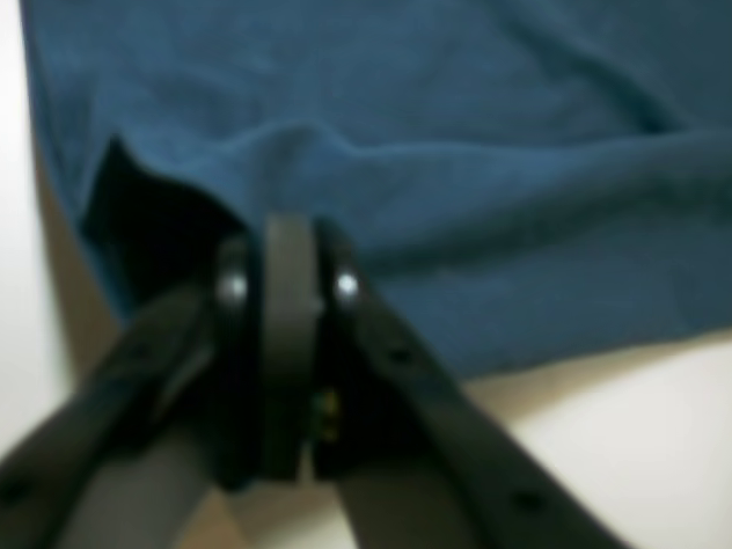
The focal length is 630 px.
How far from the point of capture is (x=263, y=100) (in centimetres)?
20.5

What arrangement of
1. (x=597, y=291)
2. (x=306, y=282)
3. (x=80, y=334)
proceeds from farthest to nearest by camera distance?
(x=597, y=291)
(x=80, y=334)
(x=306, y=282)

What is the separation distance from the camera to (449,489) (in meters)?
0.066

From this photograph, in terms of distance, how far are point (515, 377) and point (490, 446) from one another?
15.8 cm

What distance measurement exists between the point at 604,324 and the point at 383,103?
0.110 meters

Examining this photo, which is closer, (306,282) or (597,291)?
(306,282)

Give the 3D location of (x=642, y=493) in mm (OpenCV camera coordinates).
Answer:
(99, 80, 244)

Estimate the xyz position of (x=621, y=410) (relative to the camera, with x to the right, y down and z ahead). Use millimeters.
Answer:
(93, 51, 249)

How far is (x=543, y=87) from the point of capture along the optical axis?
0.263 meters

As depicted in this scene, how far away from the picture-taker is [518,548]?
0.058m

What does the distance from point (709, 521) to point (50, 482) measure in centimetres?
26.3

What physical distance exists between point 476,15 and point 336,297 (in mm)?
195

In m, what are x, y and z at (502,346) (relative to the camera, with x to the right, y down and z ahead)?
(0.043, 0.024, 0.211)

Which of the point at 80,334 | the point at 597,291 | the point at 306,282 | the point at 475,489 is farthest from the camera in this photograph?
the point at 597,291

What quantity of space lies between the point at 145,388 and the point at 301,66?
0.544 ft

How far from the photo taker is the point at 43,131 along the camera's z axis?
175 millimetres

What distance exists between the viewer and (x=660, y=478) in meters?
0.250

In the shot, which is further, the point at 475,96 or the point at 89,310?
the point at 475,96

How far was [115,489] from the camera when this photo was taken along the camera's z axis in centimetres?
6.4

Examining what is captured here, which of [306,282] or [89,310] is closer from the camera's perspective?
[306,282]

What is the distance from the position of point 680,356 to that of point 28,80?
0.256 metres

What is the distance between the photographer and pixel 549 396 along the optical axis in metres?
0.234

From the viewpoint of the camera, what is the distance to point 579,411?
0.788ft
